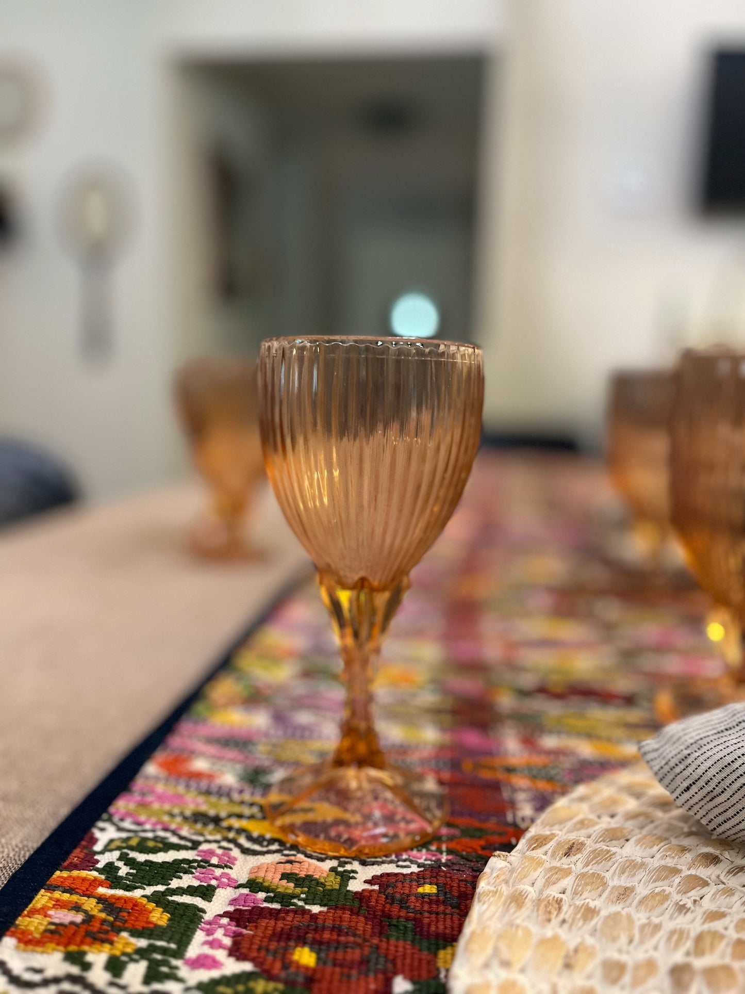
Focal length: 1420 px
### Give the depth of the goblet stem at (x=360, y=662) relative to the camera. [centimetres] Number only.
52.4

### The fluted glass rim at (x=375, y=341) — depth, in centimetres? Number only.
46.9

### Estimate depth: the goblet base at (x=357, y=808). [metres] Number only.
0.499

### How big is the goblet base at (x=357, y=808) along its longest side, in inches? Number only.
2.5

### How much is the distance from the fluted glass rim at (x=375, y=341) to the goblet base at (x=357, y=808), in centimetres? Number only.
16.4

